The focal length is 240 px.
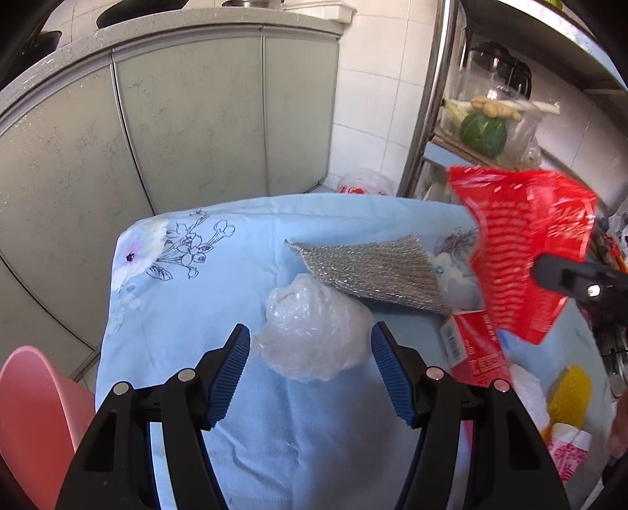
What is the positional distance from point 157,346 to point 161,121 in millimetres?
503

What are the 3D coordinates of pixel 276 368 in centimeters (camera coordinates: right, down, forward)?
(-1.9, 5.5, 12.0)

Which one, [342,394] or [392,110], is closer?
[342,394]

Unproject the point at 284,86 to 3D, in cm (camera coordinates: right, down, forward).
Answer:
(-8.7, -56.1, 60.0)

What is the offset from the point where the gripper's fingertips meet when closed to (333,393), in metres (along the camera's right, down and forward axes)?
(0.013, 0.044, 0.005)

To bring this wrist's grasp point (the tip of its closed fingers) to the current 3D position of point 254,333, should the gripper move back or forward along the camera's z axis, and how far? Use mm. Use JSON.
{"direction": "forward", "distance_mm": 26}

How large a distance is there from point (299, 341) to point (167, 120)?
22.05 inches

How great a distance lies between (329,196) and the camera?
9.35 inches

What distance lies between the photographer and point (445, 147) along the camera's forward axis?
361 mm

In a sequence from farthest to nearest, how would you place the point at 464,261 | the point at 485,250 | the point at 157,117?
1. the point at 157,117
2. the point at 464,261
3. the point at 485,250

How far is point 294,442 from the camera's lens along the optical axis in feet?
0.372

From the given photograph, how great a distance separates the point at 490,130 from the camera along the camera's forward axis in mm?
298

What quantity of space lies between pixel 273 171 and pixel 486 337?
81.0 cm

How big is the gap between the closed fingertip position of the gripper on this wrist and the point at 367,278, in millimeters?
58

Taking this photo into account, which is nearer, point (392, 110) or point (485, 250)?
point (485, 250)

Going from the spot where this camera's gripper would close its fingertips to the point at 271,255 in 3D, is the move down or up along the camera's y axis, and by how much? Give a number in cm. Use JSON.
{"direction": "up", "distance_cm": 4.3}

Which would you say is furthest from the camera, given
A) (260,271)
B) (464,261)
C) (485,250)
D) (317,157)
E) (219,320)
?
(317,157)

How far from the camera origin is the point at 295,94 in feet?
2.155

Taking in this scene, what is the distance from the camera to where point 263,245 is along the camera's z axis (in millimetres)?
200

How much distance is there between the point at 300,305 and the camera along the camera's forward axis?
0.117 meters

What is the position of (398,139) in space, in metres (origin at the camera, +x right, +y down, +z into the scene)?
(0.327, -0.482, 0.789)

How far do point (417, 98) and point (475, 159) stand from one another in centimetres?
48.7

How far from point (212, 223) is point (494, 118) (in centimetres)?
47.7

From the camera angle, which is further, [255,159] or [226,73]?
[255,159]

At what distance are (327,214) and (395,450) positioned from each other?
20.1 centimetres

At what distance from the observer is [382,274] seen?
172 millimetres

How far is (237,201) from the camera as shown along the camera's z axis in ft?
0.778
